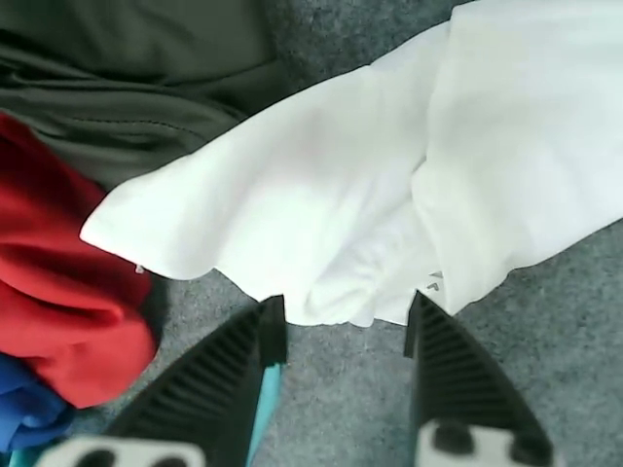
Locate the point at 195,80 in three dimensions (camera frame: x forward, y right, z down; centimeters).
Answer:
(14.8, -3.8, -5.2)

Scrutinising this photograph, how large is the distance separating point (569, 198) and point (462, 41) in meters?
0.090

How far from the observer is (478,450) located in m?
0.072

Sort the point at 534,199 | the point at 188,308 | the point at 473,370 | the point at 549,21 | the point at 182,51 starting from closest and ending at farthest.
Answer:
1. the point at 473,370
2. the point at 182,51
3. the point at 549,21
4. the point at 534,199
5. the point at 188,308

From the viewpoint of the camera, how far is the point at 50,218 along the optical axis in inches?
6.78

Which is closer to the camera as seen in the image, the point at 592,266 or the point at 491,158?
the point at 491,158

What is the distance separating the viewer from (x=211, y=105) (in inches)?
5.93

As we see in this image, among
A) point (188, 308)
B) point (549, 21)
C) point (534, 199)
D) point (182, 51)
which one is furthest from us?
point (188, 308)

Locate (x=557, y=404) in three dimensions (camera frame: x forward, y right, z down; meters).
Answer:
(0.248, 0.139, 0.096)

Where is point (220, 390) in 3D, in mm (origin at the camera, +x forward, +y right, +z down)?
(93, -19, 33)

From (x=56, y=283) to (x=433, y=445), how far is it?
0.152 m

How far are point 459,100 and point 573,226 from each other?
8.4 cm

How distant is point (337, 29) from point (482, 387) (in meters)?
0.163

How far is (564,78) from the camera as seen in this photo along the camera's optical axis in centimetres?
19.4

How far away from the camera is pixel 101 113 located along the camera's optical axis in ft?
0.475

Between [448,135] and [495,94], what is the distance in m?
0.027

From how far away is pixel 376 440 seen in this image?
0.833 feet

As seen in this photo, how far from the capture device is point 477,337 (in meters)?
0.236

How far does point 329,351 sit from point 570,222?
137mm

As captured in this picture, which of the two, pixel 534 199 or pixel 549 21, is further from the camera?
pixel 534 199

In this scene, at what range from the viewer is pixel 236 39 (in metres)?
0.153

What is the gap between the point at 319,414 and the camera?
0.249m

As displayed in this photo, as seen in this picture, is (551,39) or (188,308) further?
(188,308)
